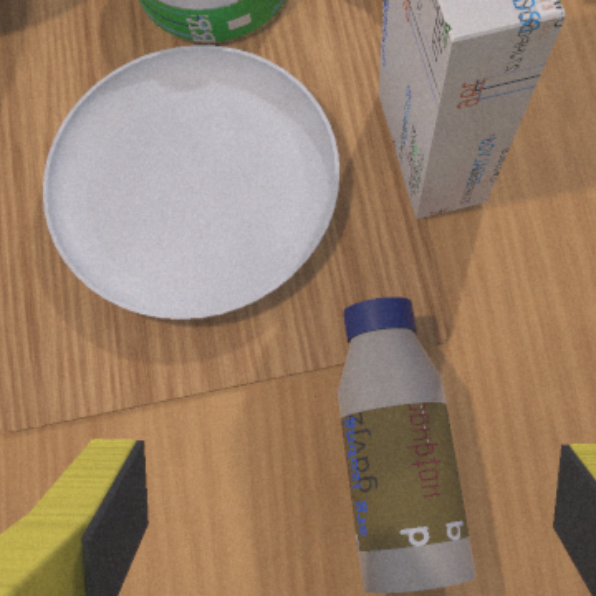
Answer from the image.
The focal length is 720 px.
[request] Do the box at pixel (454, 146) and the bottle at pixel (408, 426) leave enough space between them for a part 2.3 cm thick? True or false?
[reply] True.
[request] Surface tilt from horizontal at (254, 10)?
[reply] 90 deg.
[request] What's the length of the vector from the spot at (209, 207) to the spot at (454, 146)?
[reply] 12.7 cm.
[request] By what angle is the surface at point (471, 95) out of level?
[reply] 90 deg.
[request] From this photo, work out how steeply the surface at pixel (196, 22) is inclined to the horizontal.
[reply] 90 deg.
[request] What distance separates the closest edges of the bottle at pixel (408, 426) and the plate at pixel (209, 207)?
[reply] 3.0 cm.
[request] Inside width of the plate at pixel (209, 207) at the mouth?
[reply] 13.7 cm.
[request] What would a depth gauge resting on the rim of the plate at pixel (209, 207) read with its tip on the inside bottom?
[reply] 1.2 cm.
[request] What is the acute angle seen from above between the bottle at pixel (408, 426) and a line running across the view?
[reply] 83 deg.
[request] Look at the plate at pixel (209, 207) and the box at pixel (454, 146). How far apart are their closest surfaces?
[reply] 2.9 cm.
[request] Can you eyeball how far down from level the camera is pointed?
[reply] 73 deg.
